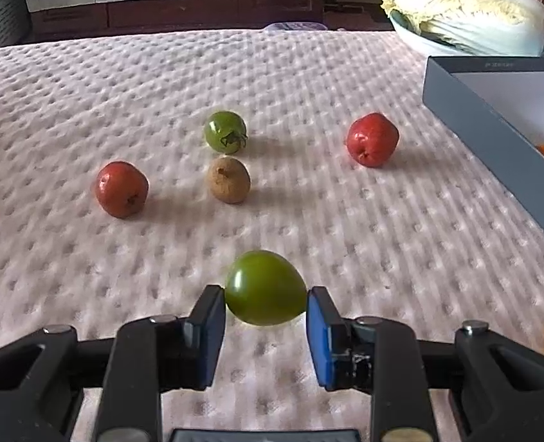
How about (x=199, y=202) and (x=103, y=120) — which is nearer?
(x=199, y=202)

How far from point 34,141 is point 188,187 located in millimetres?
141

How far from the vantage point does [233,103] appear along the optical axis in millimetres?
384

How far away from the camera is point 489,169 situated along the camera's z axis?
1.045 ft

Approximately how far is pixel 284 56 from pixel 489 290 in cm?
32.5

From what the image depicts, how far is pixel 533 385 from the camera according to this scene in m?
0.079

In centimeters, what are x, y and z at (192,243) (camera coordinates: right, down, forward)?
(-4.3, 1.2, 25.7)

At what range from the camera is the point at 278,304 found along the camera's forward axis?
0.154 m

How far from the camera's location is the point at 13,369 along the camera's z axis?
0.085 m

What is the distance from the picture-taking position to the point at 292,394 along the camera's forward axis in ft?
0.620

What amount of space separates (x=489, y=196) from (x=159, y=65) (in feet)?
1.059

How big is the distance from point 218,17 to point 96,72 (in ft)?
4.615

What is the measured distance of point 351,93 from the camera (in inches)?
15.90

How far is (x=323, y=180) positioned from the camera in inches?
11.98

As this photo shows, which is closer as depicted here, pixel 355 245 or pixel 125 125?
pixel 355 245

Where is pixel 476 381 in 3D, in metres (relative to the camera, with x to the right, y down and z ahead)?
(0.038, 0.030, 0.080)

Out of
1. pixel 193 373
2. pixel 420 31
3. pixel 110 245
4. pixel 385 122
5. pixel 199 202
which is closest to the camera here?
pixel 193 373

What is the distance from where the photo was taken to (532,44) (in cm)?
42.8

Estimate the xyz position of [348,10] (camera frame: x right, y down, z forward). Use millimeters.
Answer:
(341, -928, 1966)

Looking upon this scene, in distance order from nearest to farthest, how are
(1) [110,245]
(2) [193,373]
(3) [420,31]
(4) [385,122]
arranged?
(2) [193,373], (1) [110,245], (4) [385,122], (3) [420,31]

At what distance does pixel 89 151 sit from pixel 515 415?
1.043 feet

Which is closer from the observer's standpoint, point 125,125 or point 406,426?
point 406,426

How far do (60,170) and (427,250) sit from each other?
241mm
